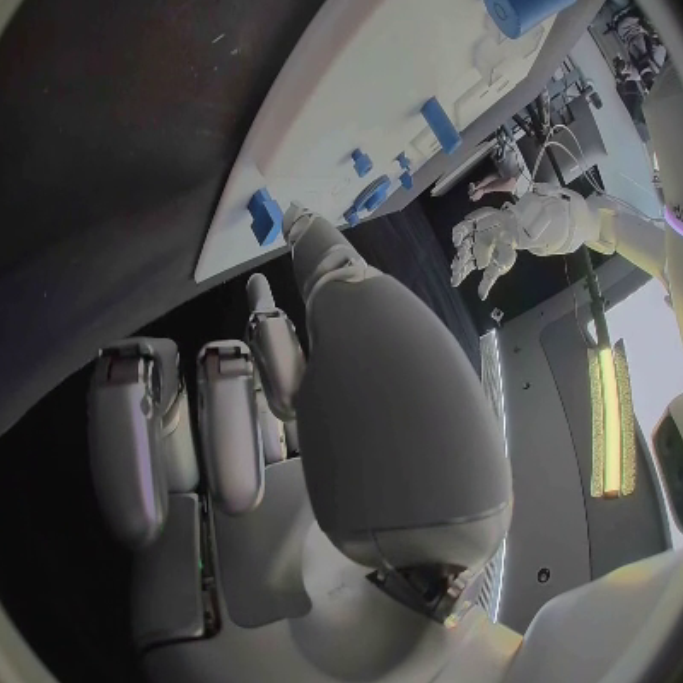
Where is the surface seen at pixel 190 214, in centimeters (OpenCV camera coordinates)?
(-9.2, -6.1, 11.3)

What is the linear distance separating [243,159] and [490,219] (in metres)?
0.45

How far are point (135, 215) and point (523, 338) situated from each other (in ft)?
9.98

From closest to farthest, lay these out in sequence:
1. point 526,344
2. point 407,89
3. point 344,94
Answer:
1. point 344,94
2. point 407,89
3. point 526,344

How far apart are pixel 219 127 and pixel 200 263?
0.11m

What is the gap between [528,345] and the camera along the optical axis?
6.778ft

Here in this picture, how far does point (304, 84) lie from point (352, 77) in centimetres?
2.3

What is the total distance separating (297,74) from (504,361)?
2839 millimetres

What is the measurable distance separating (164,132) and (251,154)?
0.150 ft

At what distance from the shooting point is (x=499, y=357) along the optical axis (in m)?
2.32

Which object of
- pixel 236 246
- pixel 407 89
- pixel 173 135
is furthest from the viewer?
pixel 236 246

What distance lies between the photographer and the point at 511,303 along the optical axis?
2524mm

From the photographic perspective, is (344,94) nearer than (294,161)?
Yes

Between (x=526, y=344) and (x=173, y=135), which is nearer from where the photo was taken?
(x=173, y=135)

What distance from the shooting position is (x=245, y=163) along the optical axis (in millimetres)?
98

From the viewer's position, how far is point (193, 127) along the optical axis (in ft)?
0.22

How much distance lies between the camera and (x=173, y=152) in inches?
2.74

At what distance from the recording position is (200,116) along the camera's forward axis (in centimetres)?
6.5

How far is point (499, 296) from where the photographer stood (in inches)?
100.96

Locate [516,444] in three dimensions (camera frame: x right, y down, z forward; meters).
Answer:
(1.371, 0.663, 1.465)

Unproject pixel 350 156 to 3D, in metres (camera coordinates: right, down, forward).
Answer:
(0.009, -0.114, 0.156)

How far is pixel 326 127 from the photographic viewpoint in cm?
10.2
